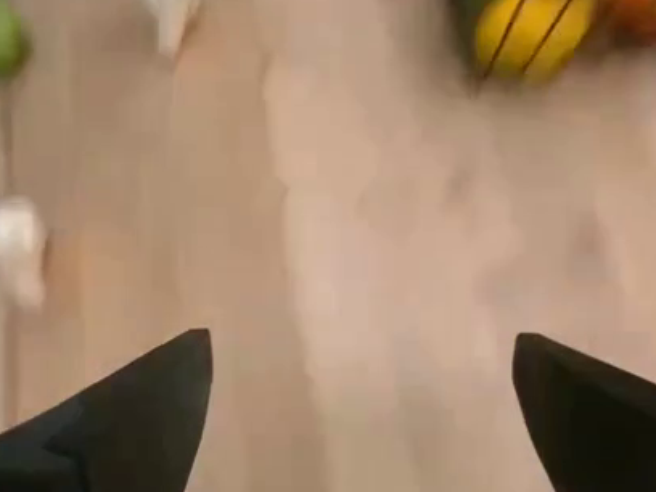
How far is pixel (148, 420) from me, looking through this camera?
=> 7.3 cm
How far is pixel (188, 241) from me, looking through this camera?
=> 33.7 cm
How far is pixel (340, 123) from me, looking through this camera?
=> 35.1 cm
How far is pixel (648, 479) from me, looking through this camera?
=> 6.9 cm
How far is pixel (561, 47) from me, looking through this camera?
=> 31.5 cm
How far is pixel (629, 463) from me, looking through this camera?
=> 7.3 cm
